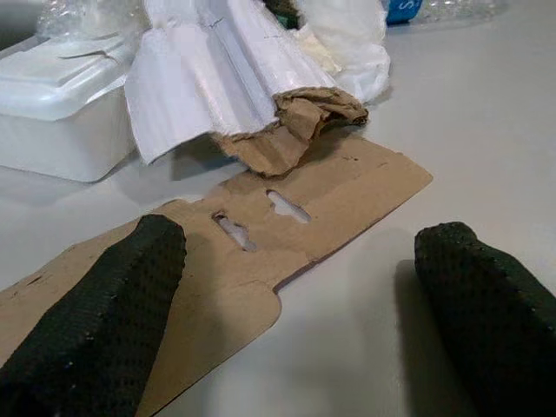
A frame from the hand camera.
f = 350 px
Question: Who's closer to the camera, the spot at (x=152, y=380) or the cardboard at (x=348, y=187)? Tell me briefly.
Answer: The spot at (x=152, y=380) is closer.

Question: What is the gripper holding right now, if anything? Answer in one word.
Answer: Nothing

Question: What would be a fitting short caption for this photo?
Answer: Packaging scraps on a pale tabletop

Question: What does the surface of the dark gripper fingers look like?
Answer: They are black with a bumpy, dimpled texture.

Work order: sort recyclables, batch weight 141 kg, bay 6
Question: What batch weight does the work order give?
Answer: The work order gives a batch weight of 141 kg.

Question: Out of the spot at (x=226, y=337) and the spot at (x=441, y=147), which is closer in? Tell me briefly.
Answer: Looks like the spot at (x=226, y=337).

